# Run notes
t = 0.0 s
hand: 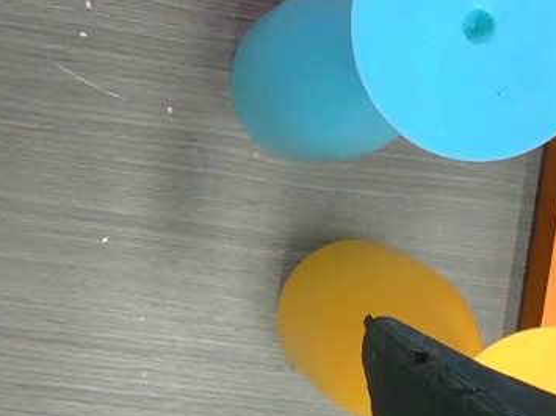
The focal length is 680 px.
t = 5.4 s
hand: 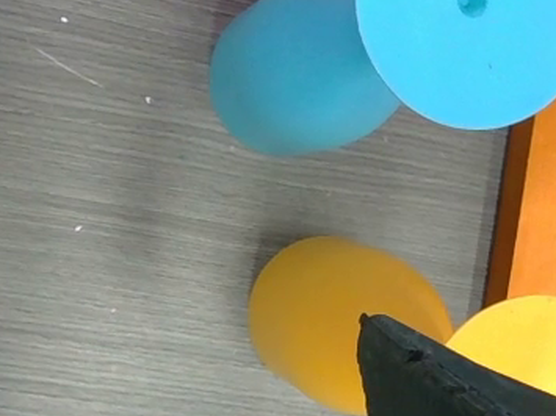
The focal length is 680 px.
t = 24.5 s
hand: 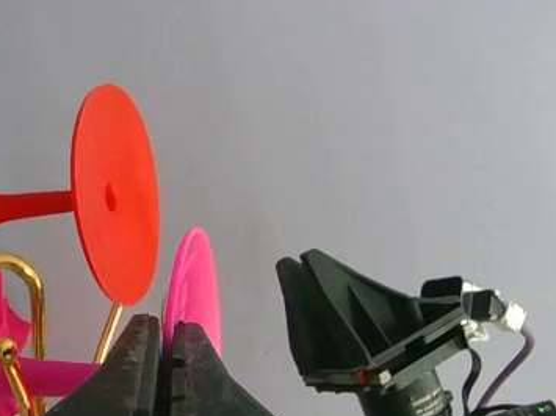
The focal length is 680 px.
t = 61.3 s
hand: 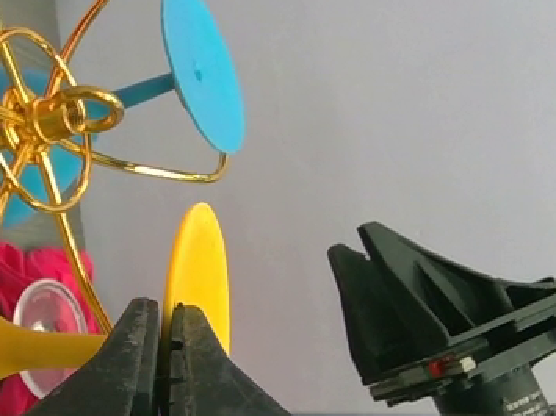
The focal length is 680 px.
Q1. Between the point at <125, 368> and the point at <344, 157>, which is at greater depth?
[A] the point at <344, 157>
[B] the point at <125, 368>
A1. A

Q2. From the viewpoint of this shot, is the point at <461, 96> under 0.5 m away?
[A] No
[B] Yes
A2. A

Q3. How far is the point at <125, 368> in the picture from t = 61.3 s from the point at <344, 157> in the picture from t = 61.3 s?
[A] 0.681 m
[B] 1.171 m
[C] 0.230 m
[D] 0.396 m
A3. A

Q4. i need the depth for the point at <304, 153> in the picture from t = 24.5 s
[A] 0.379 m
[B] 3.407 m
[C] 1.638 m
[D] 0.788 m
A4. D

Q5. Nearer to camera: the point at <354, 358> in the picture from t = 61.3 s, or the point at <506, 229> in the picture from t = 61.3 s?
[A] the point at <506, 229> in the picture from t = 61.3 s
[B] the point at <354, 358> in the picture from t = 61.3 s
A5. B

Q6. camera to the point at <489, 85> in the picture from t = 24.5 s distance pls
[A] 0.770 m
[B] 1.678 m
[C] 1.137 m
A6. A

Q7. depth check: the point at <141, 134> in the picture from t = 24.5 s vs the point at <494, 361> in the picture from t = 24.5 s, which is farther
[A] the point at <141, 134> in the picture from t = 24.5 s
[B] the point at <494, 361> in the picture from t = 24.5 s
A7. B

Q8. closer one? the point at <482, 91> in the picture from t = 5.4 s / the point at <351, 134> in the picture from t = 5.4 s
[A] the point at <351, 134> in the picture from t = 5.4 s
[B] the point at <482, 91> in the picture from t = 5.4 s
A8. B

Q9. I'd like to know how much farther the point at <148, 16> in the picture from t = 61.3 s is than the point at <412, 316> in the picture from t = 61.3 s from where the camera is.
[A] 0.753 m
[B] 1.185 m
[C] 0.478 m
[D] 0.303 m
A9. C

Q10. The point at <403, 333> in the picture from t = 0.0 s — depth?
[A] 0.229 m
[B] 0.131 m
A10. B

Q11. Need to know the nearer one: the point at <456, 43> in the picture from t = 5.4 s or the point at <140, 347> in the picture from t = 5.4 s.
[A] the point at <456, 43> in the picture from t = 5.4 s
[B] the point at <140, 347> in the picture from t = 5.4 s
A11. A

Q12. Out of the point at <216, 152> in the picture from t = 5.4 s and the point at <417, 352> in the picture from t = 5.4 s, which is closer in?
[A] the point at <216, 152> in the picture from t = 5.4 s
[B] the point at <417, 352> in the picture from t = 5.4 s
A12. B

